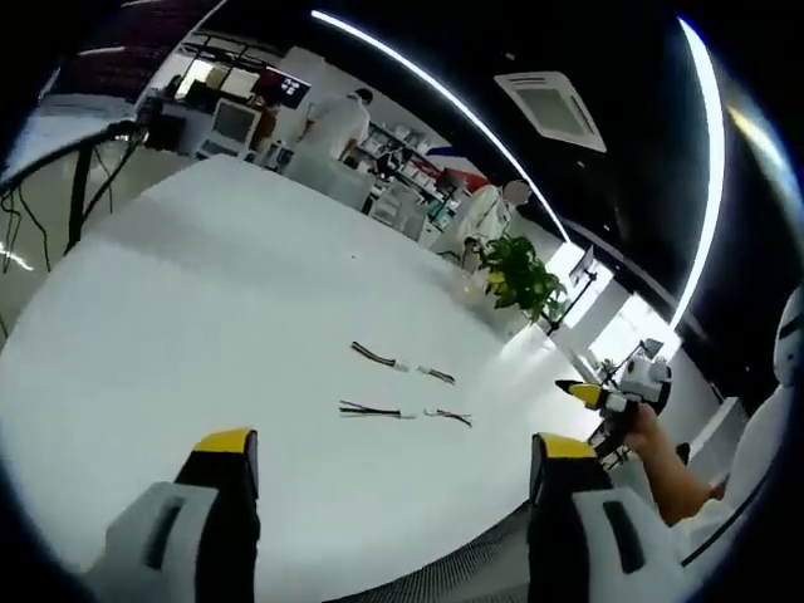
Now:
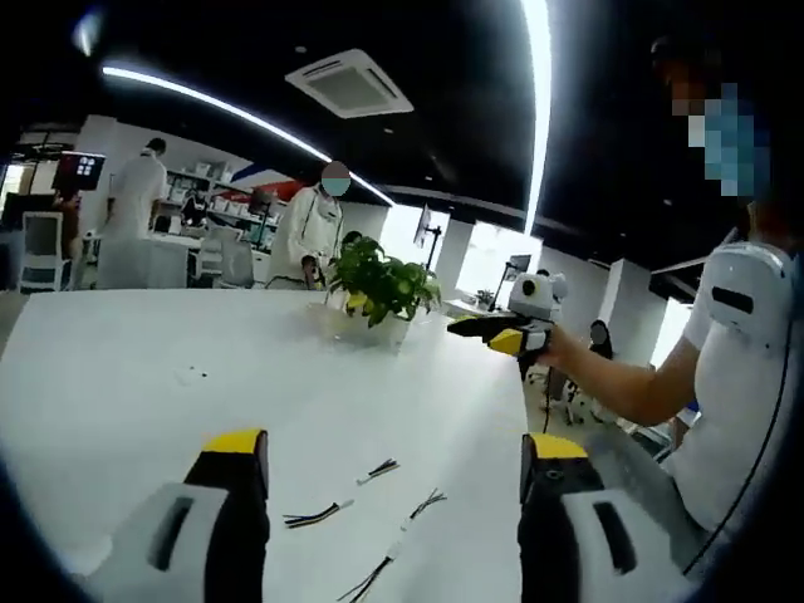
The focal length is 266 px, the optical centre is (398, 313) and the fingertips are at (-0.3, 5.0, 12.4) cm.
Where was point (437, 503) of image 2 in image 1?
[464, 424]
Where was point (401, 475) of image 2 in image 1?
[451, 390]
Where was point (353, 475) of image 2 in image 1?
[420, 362]
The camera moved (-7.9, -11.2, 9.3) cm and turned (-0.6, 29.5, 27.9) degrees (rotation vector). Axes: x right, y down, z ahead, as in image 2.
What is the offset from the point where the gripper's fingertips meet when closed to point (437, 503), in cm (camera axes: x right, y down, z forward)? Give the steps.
In image 1: (464, 424)
Lens distortion: too large to triangulate
Depth by eye ~ 28.2 cm
Right of the camera ~ 5.2 cm
Down from the camera ~ 25.0 cm
From the fingertips = (right, down, depth) - fingertips = (5.2, 25.0, 28.2) - (-0.3, 5.0, 12.4) = (5.5, 20.0, 15.8) cm
Between the fingers? no
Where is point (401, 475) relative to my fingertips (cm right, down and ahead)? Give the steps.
In image 1: (451, 390)
Lens distortion: too large to triangulate
Depth by eye ~ 32.4 cm
Right of the camera ~ 0.4 cm
Down from the camera ~ 22.8 cm
From the fingertips = (right, down, depth) - fingertips = (0.4, 22.8, 32.4) - (-0.3, 5.0, 12.4) = (0.7, 17.8, 20.0) cm
Between the fingers? no
